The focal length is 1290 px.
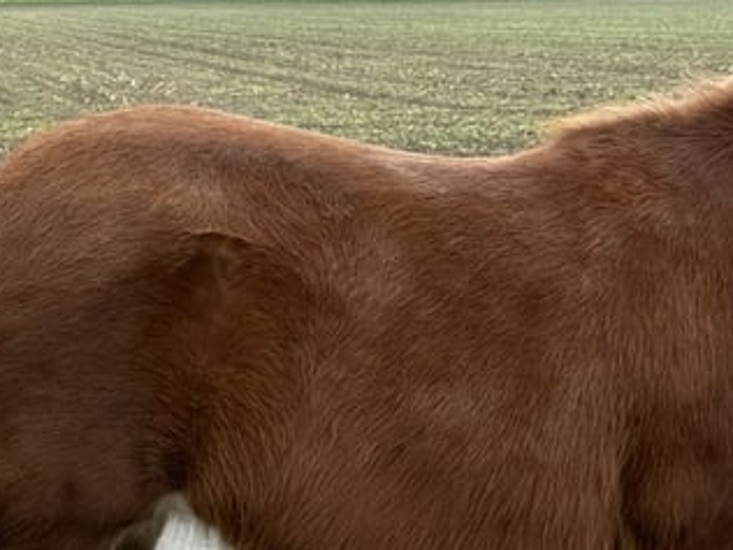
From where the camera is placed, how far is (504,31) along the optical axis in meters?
55.8

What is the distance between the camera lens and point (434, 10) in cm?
7685

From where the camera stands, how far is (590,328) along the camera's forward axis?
2.79 meters

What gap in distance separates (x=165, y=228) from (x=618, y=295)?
966 mm

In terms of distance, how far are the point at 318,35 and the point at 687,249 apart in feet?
170

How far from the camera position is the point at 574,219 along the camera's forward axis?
114 inches

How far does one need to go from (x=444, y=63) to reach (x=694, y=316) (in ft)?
120

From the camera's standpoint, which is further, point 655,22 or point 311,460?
point 655,22

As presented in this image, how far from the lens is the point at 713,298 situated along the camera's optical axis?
2.82 metres

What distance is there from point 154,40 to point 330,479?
49579mm

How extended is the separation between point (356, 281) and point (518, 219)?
0.40 metres

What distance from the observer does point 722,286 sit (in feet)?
9.29

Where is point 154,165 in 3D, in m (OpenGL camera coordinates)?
(-0.44, 0.22, -2.88)

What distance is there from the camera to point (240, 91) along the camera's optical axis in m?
30.2

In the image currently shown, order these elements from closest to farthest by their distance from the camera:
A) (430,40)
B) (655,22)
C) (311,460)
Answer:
(311,460), (430,40), (655,22)

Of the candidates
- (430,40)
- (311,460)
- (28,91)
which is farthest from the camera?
(430,40)

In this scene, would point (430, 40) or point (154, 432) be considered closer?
point (154, 432)

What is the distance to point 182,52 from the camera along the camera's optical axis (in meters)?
44.3

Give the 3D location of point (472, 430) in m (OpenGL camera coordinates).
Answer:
(0.22, -0.33, -2.74)

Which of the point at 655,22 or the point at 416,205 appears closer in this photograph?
the point at 416,205

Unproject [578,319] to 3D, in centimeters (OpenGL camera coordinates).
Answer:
(46, -9, -279)

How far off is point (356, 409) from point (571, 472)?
0.49 metres

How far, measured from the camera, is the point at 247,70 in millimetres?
36502
